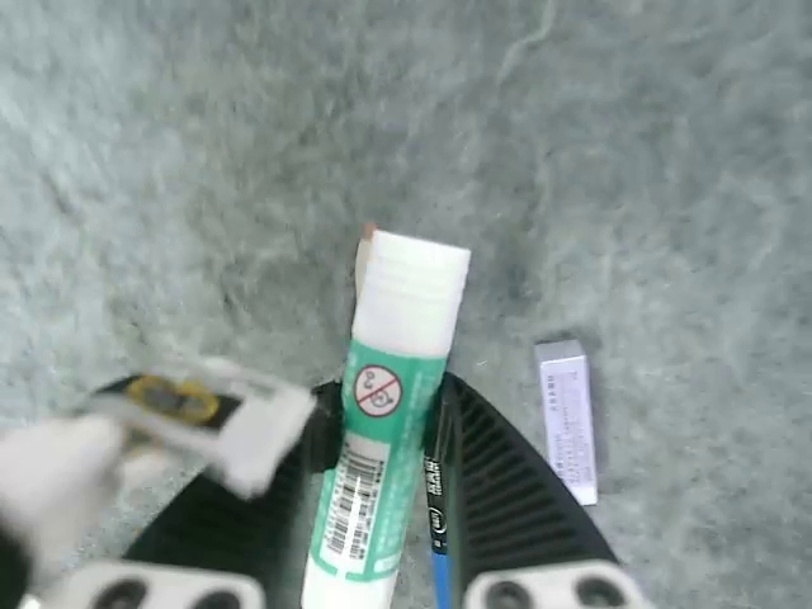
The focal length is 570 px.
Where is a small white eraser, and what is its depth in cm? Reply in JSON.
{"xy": [562, 360], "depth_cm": 19.3}
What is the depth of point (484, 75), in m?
0.181
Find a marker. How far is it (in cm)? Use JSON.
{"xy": [438, 430], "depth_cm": 12.9}
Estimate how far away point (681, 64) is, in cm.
17.6
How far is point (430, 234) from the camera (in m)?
0.196
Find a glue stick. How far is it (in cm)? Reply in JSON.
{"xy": [410, 298], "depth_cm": 12.4}
